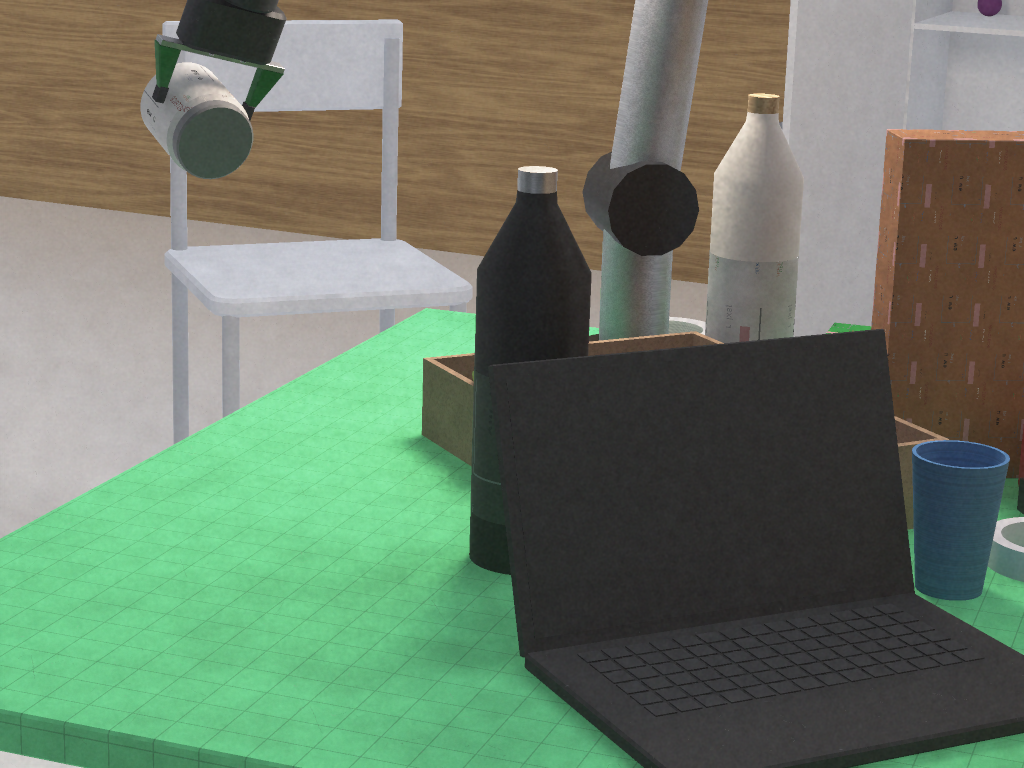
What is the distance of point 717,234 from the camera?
2.081m

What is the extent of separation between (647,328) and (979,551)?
2.076 feet

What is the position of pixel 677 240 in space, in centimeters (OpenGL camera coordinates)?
(16.7, 14.5, -214.3)

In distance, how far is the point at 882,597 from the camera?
1.591 meters

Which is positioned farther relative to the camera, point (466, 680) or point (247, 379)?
point (247, 379)

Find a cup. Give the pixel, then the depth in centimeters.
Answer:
[955, 515], 159.9 centimeters

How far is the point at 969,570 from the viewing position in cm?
161.6

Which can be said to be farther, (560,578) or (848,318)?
(848,318)

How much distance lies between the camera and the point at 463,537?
172.8 centimetres

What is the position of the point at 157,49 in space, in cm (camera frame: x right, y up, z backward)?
(-33.4, 31.5, -199.8)

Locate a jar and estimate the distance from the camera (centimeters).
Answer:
[199,122], 200.2 centimeters

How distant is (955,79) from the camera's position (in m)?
3.704

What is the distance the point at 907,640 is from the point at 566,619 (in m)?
0.245

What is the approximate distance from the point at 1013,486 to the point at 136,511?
776 mm

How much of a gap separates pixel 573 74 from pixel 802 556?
4238 mm

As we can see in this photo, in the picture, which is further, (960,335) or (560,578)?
(960,335)

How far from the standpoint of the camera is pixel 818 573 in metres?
1.569

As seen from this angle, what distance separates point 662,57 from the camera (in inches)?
82.94

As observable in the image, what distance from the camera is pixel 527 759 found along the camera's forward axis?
1330 mm
